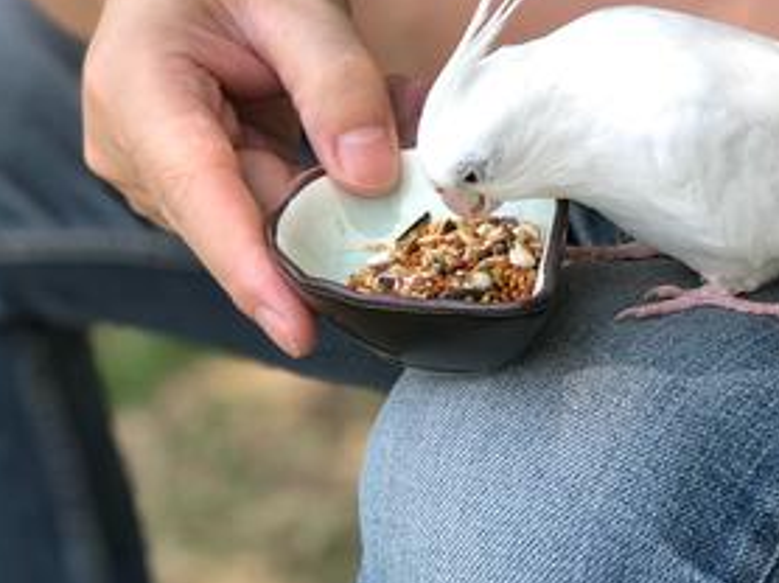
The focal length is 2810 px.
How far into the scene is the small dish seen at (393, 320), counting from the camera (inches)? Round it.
26 inches
